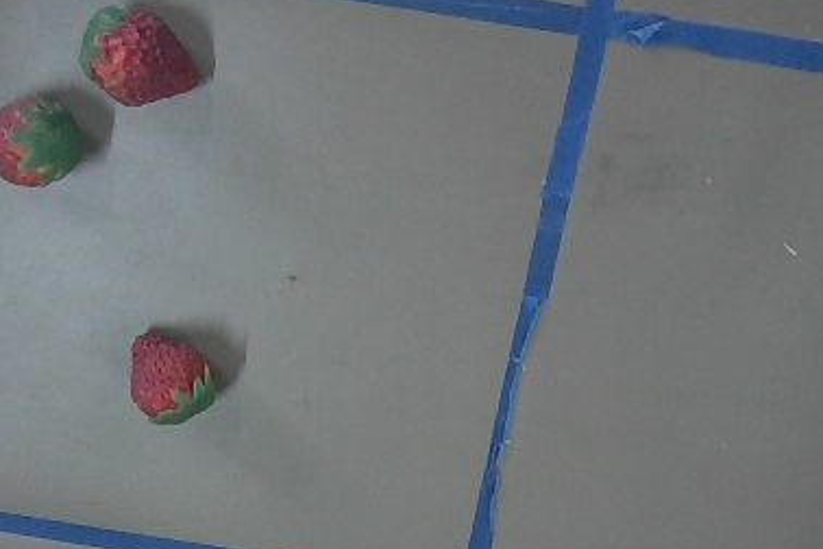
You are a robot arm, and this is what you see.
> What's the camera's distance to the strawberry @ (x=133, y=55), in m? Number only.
0.333
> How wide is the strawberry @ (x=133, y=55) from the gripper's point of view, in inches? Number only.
1.4
